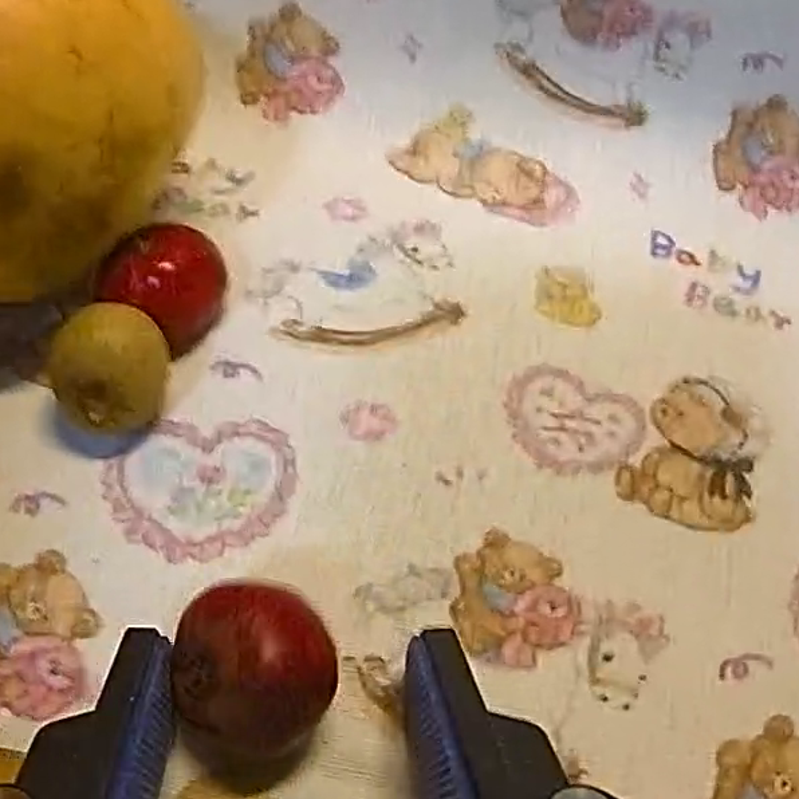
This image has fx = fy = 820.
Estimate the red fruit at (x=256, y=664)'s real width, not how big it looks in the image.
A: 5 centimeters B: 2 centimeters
B
